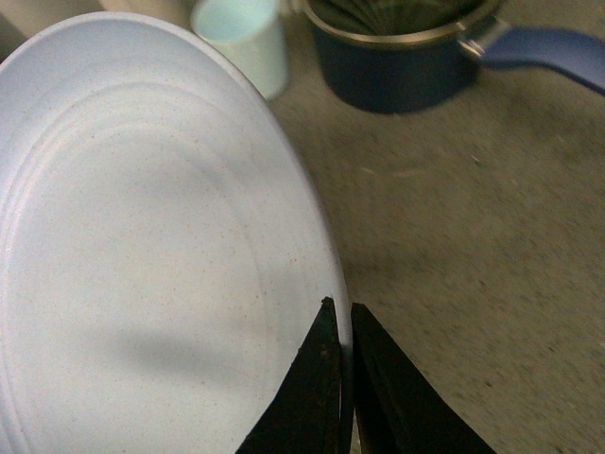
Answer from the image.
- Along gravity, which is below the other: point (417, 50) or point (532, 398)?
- Point (532, 398)
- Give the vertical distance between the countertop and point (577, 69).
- Approx. 3 inches
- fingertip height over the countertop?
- Approx. 7 inches
